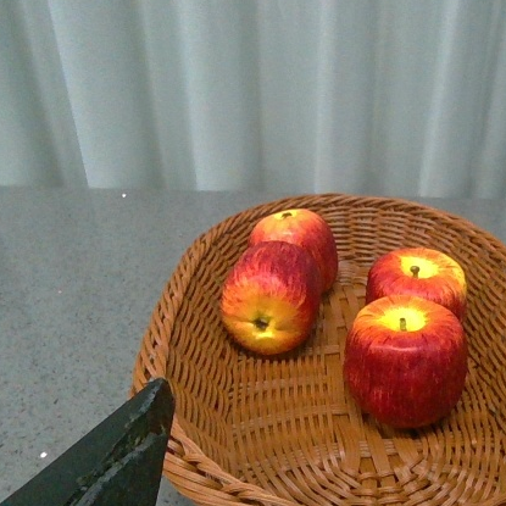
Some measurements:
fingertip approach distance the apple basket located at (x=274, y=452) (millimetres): 100
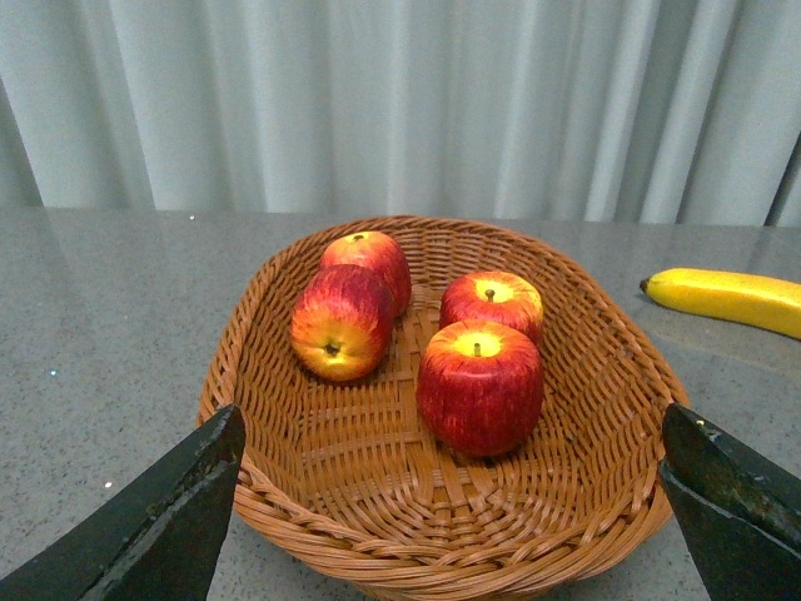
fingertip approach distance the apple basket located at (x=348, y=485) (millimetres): 97
